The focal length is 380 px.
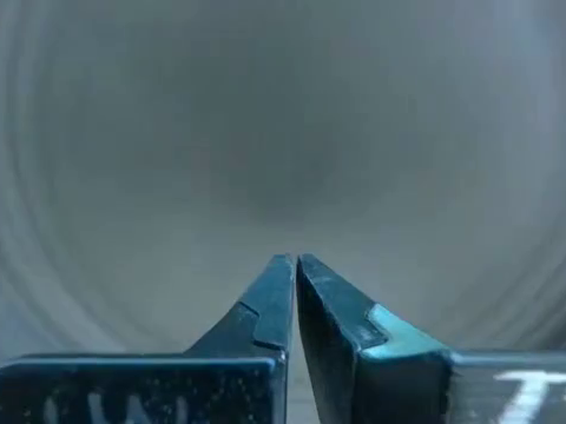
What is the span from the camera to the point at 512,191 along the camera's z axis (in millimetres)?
151

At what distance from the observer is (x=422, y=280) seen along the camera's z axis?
154mm

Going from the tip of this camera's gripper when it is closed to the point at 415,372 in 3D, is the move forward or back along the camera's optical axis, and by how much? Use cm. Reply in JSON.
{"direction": "back", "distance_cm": 6.7}

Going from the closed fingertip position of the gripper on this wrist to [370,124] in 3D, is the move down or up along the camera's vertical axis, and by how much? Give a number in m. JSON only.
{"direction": "up", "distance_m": 0.051}

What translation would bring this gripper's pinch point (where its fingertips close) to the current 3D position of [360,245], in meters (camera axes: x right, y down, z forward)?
(0.025, -0.005, 0.045)

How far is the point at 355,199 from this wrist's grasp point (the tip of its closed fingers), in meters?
0.053

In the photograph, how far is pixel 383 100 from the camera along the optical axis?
5.59 inches

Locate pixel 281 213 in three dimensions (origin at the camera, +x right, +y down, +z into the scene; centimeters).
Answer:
(-0.1, 0.1, 15.4)

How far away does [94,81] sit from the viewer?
0.463 feet

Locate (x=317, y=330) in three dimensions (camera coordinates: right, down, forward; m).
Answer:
(0.007, 0.025, 0.081)

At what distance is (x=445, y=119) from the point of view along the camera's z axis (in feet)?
0.473

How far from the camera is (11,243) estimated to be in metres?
0.157

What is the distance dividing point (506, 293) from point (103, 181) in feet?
0.550

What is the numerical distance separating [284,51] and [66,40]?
3.16 inches

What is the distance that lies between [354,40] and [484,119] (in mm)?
56

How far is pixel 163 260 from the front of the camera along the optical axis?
15.6 centimetres

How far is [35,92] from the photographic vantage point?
5.61 inches

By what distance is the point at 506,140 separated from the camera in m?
0.146

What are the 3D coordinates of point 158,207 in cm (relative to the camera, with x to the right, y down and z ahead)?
(-5.0, -0.2, 15.2)

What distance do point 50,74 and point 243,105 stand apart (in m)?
0.075

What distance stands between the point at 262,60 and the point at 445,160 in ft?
0.255

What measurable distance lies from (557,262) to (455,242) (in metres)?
0.041
